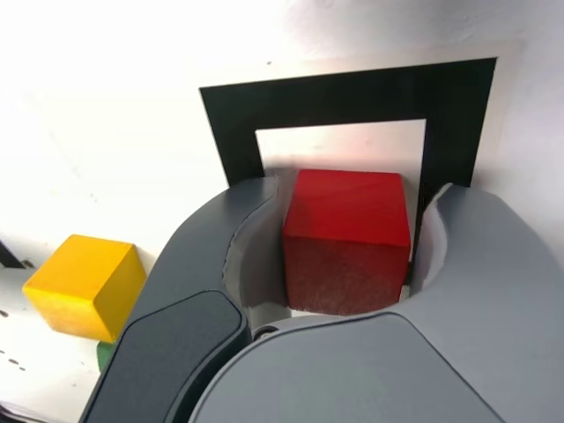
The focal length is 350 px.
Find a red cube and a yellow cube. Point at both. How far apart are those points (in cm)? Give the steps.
Red cube: at (345, 233), depth ~ 10.8 cm
Yellow cube: at (85, 290), depth ~ 17.0 cm
Gap in the image plane ~ 12.2 cm
Depth gap = 17.0 - 10.8 = 6.2 cm
Distance = sqrt(gap in the image plane**2 + depth gap**2) = sqrt(12.2**2 + 6.2**2) = 13.7 cm
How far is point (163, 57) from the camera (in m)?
0.12
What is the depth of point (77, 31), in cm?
12.1
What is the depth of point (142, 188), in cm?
16.4
